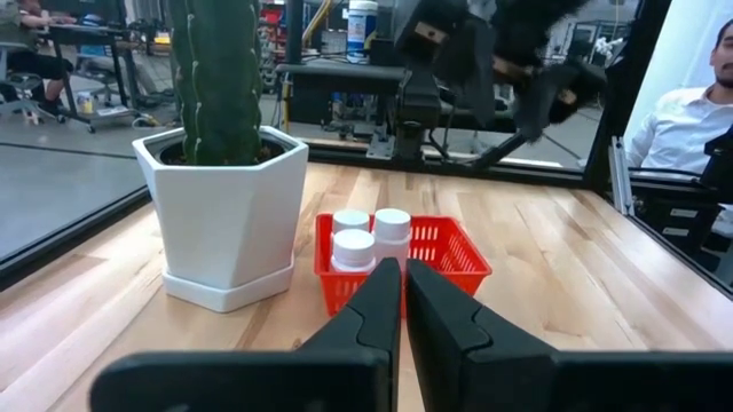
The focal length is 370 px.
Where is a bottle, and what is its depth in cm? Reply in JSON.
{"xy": [352, 258], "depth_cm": 34.1}
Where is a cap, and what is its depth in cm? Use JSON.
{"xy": [391, 218], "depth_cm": 37.3}
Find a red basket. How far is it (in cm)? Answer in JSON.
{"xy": [441, 246], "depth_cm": 42.2}
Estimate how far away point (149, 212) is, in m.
0.517
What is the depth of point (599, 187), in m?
0.729
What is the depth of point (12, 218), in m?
2.021
